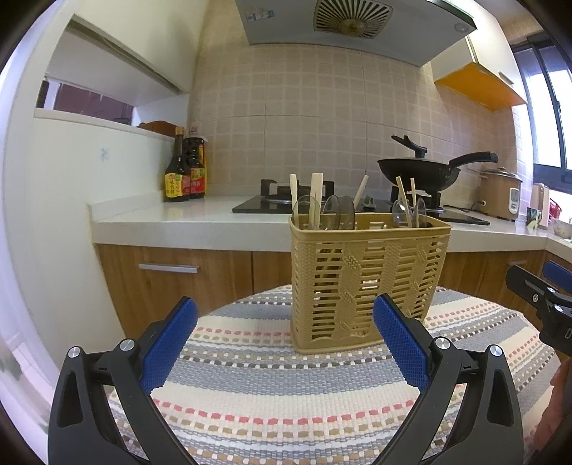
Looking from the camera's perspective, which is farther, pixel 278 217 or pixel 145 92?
pixel 145 92

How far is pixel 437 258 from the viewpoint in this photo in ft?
0.68

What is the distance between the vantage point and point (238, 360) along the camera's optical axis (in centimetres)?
21.3

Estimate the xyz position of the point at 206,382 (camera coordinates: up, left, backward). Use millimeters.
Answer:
(-149, 81, -179)

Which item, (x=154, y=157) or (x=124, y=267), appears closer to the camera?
(x=124, y=267)

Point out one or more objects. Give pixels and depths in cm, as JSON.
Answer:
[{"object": "striped mat", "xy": [286, 393], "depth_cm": 17.2}, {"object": "tan slatted basket", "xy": [368, 279], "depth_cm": 20.1}]

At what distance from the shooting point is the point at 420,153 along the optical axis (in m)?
0.63

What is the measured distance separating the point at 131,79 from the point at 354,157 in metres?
0.99

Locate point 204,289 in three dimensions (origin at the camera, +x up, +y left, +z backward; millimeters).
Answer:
(-106, 162, -411)

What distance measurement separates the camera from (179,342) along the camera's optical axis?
0.08 metres

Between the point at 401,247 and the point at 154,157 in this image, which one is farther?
the point at 154,157

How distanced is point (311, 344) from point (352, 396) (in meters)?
0.08

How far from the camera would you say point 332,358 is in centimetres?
21.6

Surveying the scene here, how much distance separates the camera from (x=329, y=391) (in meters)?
0.17

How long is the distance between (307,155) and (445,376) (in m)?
0.94

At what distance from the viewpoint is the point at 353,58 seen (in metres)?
0.76

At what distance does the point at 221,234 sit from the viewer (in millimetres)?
364

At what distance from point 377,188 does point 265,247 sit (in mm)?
754
